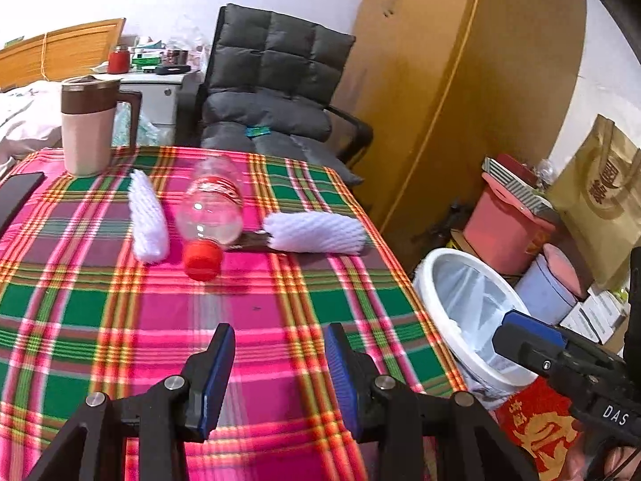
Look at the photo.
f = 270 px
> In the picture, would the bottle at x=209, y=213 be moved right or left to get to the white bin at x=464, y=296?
Right
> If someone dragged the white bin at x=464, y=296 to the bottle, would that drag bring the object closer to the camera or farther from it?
Closer
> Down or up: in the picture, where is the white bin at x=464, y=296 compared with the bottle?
Down
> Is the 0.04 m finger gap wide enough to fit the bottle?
Nope
